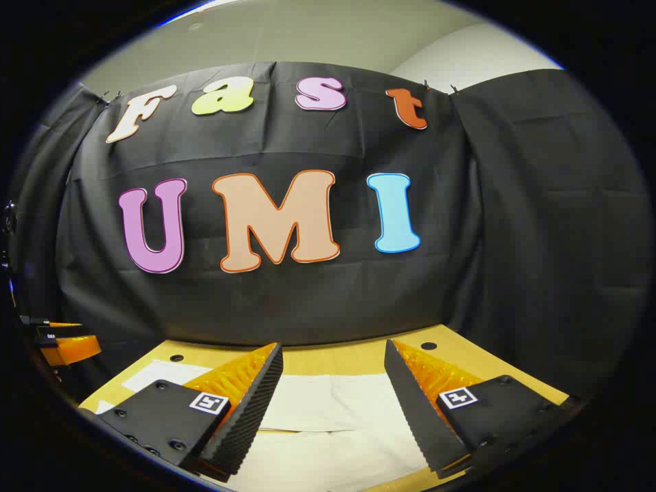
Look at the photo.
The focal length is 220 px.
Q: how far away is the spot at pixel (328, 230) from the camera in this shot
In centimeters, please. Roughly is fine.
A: About 65 cm
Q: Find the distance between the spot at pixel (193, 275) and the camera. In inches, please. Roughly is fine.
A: About 22 in
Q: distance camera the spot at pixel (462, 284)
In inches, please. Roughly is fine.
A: About 30 in
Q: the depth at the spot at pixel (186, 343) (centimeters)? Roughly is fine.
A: About 61 cm
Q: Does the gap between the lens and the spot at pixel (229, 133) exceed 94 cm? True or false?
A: False
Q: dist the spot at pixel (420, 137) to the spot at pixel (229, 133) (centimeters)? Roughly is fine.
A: About 72 cm
